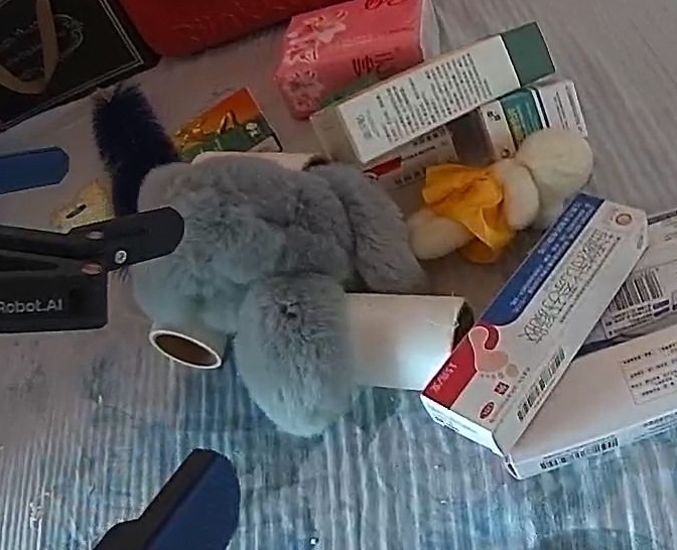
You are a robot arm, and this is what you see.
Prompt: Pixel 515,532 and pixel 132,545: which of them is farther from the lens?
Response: Pixel 515,532 is the farther one.

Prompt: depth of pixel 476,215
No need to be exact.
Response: I'd say 31 cm.

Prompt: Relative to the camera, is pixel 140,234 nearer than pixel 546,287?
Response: Yes

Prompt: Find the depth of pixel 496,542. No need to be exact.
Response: That's 25 cm.

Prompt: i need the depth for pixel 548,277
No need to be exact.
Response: I'd say 27 cm.

